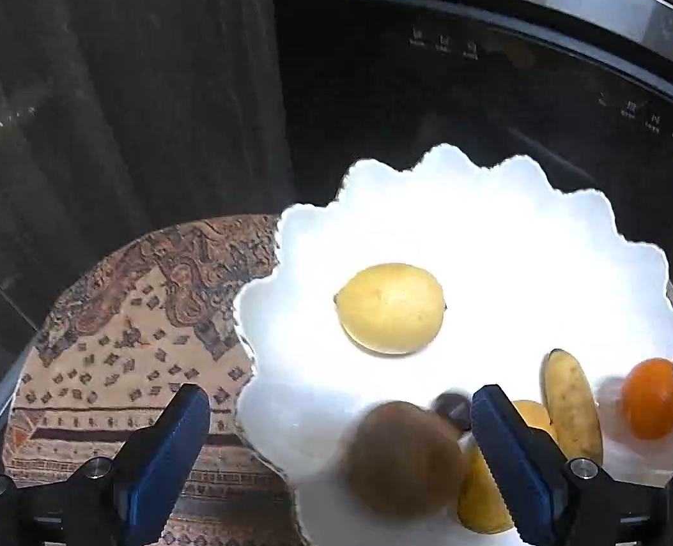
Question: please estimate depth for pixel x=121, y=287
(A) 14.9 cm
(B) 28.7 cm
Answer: B

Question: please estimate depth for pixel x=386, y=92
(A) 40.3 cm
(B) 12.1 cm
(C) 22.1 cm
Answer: A

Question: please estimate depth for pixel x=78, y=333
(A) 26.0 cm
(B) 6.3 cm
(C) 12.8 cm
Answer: A

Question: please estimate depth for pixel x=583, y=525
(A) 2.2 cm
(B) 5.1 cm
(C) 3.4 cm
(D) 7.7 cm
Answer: B

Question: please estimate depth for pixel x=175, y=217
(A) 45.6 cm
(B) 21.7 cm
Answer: A

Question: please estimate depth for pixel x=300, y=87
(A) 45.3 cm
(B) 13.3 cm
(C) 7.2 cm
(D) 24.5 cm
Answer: A

